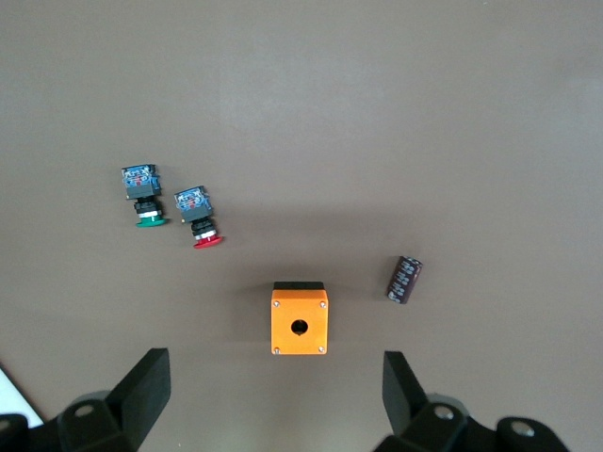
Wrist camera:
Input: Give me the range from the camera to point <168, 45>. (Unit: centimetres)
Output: It's 44.5 centimetres away.
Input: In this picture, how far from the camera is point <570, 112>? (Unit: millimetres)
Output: It's about 482 millimetres away.
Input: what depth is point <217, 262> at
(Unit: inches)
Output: Roughly 20.1 inches.
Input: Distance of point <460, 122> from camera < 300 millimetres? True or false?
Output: false
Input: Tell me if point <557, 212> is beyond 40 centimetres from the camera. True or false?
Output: true
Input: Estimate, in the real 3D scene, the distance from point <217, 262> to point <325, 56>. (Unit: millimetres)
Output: Around 307 millimetres, point to point.
